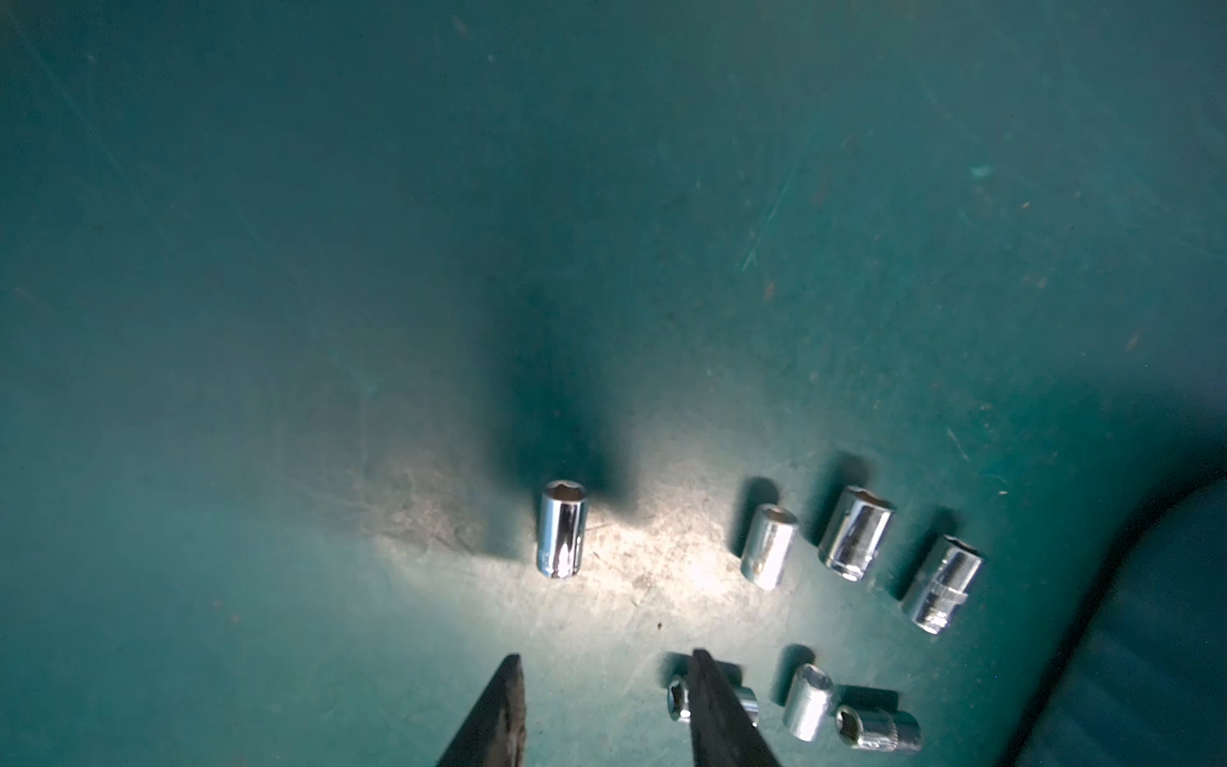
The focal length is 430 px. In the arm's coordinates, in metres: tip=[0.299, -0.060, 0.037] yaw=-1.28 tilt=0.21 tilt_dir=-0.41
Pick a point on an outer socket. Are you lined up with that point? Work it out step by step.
Outer socket: pixel (564, 499)
Going straight down, the gripper lands at: (597, 566)
Gap right in the picture: about -0.008 m
Gap up in the picture: about 0.025 m
Picture right, in the arm's axes = (cos(yaw), sin(yaw)) = (cos(-1.28), sin(-1.28)) = (0.287, -0.958)
Picture up, in the arm's axes = (-sin(yaw), cos(yaw)) = (0.958, 0.287)
Move = gap right * picture right + gap up * picture up = -0.008 * (0.287, -0.958) + 0.025 * (0.958, 0.287) = (0.022, 0.015) m
New position = tip + move = (0.299, -0.060) + (0.022, 0.015) = (0.321, -0.045) m
Length of the move = sqrt(0.022^2 + 0.015^2) = 0.027 m
Lined up (within 0.02 m)? 0.027 >= 0.02, so no
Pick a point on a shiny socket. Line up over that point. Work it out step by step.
Shiny socket: pixel (935, 597)
Going straight down, the gripper lands at: (597, 566)
Gap right in the picture: about 0.098 m
Gap up in the picture: about -0.013 m
Picture right, in the arm's axes = (cos(yaw), sin(yaw)) = (cos(-1.28), sin(-1.28)) = (0.287, -0.958)
Picture up, in the arm's axes = (-sin(yaw), cos(yaw)) = (0.958, 0.287)
Move = gap right * picture right + gap up * picture up = 0.098 * (0.287, -0.958) + (-0.013) * (0.958, 0.287) = (0.016, -0.098) m
New position = tip + move = (0.299, -0.060) + (0.016, -0.098) = (0.315, -0.158) m
Length of the move = sqrt(0.016^2 + (-0.098)^2) = 0.099 m
Already lined up (within 0.02 m)? 0.099 >= 0.02, so no
